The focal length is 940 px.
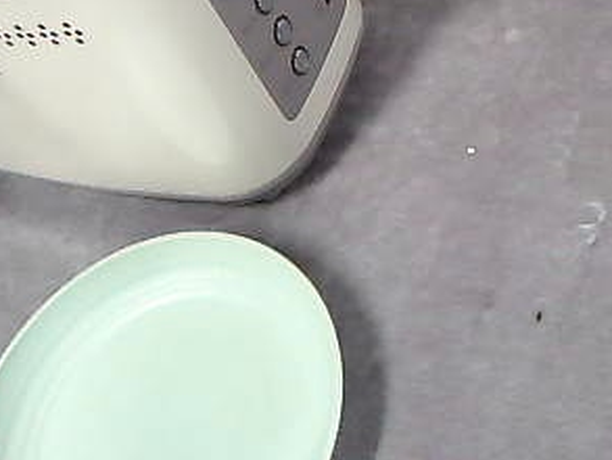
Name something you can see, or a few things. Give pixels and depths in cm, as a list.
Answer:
- toaster [82,24]: 39.1 cm
- plate [159,431]: 45.1 cm

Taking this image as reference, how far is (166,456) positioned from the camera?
442 millimetres

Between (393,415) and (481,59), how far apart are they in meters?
0.202

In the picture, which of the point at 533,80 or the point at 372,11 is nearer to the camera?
the point at 533,80

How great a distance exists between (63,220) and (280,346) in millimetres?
188

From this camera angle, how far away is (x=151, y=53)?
1.324ft

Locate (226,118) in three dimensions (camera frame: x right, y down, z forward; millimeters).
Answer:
(-37, -52, 440)

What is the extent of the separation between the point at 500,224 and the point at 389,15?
16.5cm

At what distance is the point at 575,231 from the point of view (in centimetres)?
42.2

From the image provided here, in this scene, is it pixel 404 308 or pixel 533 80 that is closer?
pixel 404 308

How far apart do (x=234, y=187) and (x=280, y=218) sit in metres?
0.032

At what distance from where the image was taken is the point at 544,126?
46.1 cm

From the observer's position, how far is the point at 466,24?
518mm

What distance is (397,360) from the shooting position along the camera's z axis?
421 millimetres

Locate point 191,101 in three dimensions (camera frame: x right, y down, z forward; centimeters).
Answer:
(-5.1, -5.7, 42.8)

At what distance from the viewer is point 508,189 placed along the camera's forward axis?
1.473ft

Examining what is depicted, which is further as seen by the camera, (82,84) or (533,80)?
(533,80)

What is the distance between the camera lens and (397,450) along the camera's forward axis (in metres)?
0.398
